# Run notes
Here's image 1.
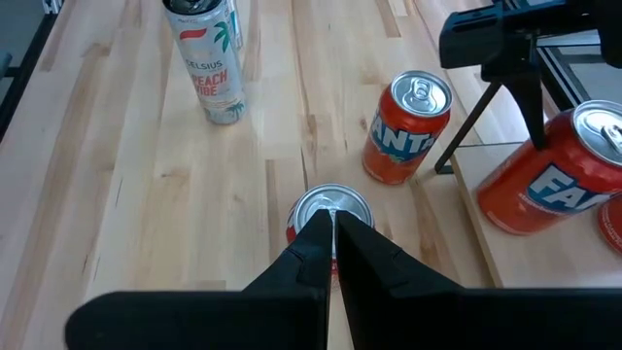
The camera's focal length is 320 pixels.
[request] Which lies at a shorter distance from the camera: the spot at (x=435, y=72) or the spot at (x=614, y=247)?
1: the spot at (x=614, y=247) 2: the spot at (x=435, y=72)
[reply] 1
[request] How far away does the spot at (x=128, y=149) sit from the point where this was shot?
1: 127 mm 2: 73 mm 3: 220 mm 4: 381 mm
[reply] 4
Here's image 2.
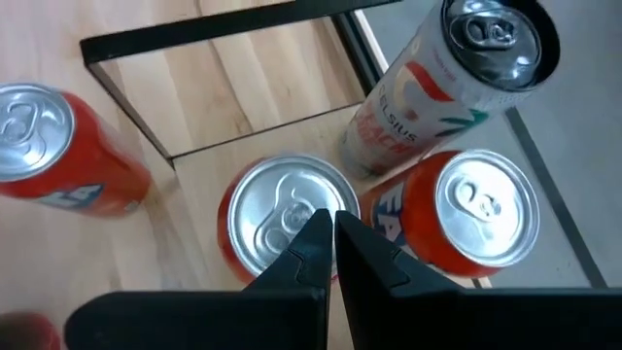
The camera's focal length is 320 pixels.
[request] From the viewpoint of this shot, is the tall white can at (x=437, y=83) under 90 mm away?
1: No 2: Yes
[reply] 1
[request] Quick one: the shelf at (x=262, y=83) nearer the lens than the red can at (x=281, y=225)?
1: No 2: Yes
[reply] 1
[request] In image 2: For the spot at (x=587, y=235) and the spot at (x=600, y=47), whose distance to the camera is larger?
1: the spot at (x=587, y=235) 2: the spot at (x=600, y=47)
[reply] 2
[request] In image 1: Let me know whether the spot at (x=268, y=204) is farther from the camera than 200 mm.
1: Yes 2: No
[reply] 1
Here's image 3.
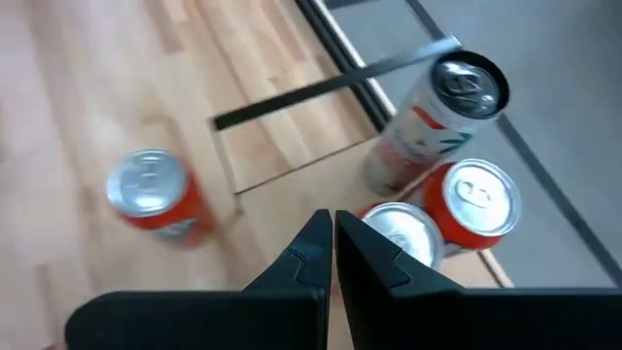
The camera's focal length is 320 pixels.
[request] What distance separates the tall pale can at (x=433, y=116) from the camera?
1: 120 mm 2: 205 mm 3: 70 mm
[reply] 2
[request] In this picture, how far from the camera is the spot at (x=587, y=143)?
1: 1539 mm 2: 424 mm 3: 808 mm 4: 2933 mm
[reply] 1
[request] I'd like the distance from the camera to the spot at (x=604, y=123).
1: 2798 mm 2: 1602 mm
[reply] 2
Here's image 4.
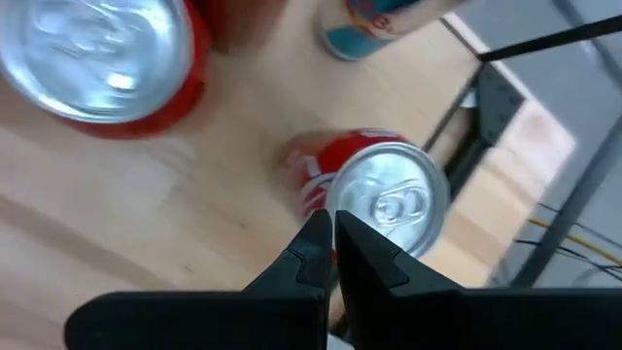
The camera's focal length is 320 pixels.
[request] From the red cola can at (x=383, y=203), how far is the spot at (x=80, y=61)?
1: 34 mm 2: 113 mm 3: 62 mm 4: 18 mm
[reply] 2
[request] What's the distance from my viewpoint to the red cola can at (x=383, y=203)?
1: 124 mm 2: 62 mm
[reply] 1
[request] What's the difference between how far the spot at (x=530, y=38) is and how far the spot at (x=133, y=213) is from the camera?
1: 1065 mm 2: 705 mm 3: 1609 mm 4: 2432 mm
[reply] 1
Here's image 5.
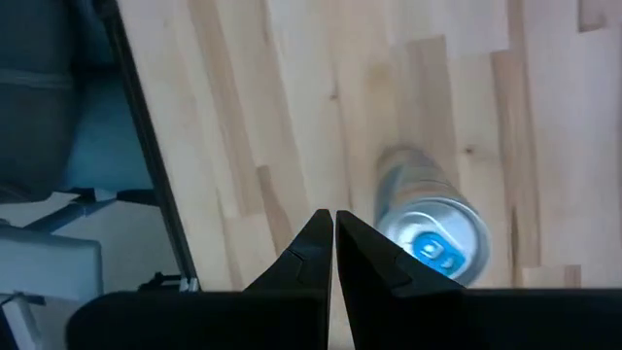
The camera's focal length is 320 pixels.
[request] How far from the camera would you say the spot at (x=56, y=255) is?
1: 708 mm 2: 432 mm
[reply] 2
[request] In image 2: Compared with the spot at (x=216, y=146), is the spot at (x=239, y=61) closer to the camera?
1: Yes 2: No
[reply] 2
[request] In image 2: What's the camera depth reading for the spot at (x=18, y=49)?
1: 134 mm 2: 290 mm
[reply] 2
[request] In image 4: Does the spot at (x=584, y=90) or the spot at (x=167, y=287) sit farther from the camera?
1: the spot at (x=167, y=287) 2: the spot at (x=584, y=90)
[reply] 2
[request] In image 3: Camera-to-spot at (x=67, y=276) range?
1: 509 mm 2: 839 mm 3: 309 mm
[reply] 3
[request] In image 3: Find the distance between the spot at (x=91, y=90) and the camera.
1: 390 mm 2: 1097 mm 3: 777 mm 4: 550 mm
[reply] 1
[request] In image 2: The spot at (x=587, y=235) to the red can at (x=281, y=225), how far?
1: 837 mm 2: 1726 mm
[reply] 2
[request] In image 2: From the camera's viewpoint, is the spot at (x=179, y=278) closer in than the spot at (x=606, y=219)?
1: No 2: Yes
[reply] 2
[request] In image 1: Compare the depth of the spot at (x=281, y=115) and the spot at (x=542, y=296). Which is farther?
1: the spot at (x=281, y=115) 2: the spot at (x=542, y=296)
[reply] 1
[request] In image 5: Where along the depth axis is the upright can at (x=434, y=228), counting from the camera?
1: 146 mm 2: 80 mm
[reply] 1
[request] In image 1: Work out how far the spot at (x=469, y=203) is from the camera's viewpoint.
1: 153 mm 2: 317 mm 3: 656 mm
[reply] 2
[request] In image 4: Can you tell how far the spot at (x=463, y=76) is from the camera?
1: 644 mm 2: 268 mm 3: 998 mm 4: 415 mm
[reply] 2
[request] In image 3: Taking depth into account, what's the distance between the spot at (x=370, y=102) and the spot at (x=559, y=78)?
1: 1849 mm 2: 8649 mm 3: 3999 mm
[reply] 1
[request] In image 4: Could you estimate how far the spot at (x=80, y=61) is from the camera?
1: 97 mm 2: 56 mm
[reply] 1
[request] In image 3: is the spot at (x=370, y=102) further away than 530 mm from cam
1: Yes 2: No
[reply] 2
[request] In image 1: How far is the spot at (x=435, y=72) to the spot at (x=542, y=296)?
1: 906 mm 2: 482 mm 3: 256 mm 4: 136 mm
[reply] 2
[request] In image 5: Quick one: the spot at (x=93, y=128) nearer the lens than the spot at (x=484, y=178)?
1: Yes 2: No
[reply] 2
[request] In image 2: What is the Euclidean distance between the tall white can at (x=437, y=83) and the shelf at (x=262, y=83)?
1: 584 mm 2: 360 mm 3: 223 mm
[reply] 3
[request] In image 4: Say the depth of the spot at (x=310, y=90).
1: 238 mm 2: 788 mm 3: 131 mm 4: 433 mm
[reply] 1
